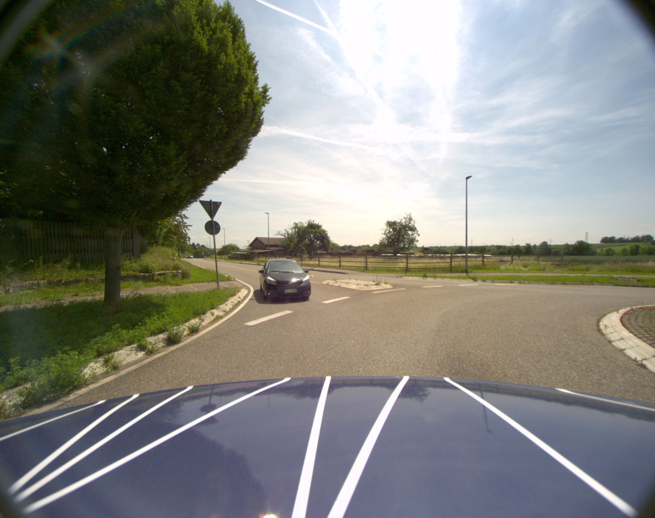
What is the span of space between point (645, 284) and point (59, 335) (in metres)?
25.6

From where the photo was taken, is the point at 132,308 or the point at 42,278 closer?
the point at 132,308

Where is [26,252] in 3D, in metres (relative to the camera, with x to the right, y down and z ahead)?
(-13.28, -0.40, 10.12)

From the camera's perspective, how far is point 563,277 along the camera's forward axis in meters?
16.7

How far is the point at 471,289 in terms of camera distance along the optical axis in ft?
40.6

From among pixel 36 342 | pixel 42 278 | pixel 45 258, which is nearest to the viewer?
pixel 36 342

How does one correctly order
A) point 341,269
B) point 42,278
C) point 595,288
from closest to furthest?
point 42,278 < point 595,288 < point 341,269

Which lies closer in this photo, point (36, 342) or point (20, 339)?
point (36, 342)

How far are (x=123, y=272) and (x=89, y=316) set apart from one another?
25.1ft

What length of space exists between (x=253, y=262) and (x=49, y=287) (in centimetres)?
3185

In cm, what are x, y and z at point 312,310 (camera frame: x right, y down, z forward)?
(-51, 155, 727)

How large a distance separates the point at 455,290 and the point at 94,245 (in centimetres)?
1886

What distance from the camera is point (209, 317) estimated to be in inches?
231

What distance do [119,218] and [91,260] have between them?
947cm

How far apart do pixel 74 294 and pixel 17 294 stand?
1.38 meters

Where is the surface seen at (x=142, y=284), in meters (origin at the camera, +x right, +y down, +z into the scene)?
(-9.52, 1.15, 11.76)

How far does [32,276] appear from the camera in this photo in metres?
9.25

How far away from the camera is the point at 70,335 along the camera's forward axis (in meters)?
4.02

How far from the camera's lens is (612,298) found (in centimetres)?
1039

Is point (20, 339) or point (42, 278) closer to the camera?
point (20, 339)

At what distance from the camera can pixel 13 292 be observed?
8167mm

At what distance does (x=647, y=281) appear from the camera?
15.4 metres

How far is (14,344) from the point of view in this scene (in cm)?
392
